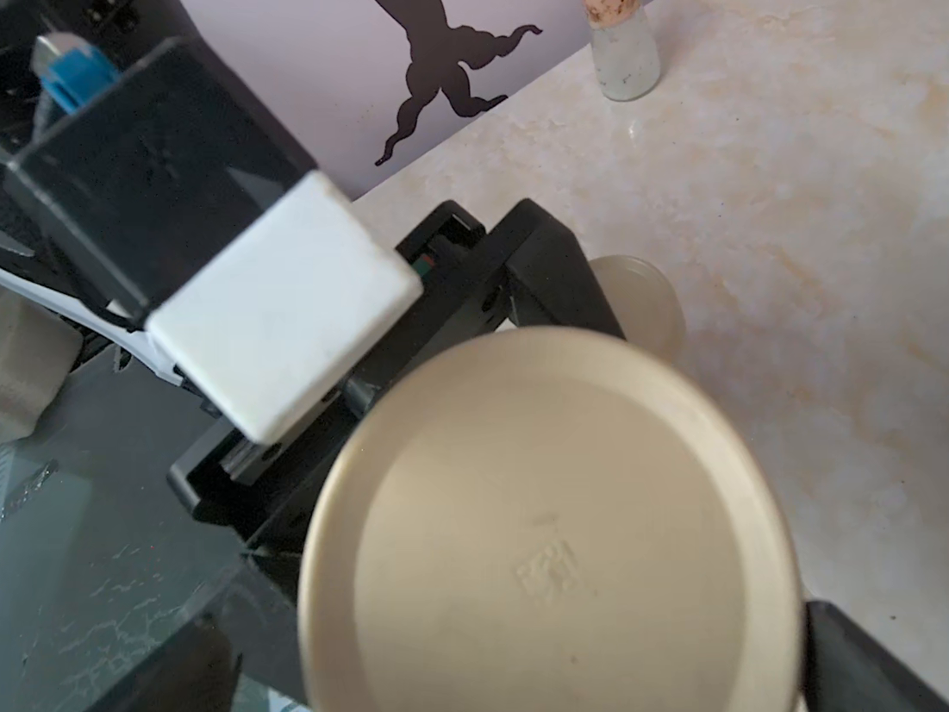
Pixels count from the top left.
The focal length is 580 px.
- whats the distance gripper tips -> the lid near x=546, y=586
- 1.0 cm.
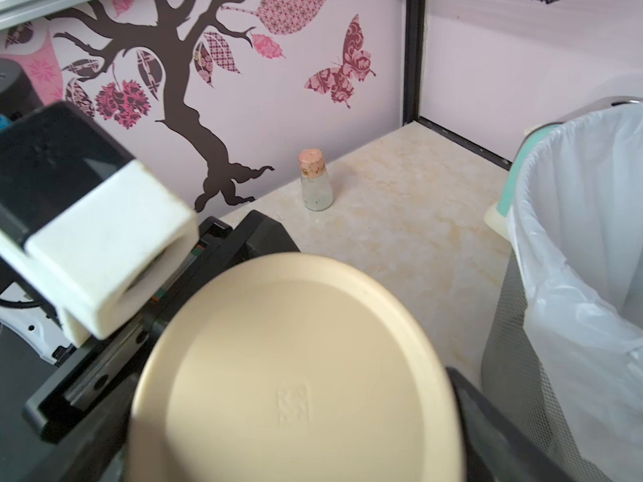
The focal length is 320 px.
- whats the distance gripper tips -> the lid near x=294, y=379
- 2.1 cm.
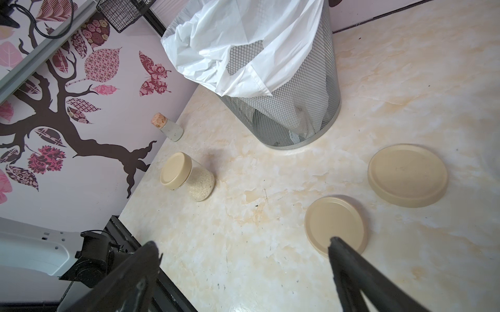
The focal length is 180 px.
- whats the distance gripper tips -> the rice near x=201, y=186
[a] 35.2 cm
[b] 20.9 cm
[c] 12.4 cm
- [a] 35.2 cm
